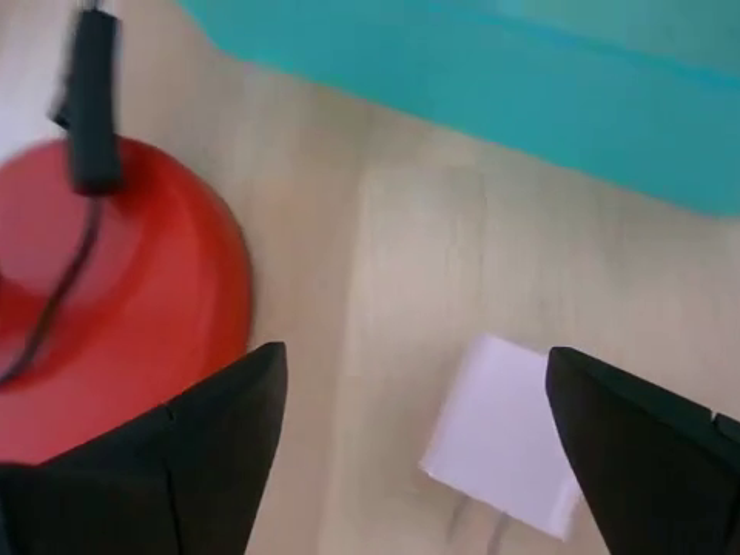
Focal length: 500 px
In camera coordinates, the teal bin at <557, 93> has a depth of 0.143 meters.
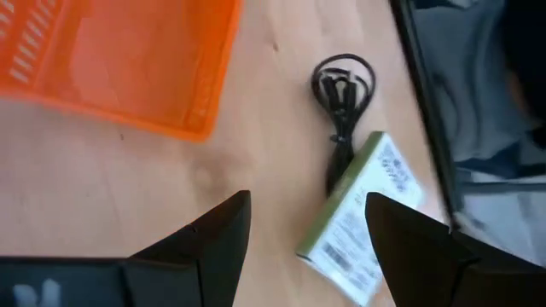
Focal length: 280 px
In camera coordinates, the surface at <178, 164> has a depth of 0.186 meters.
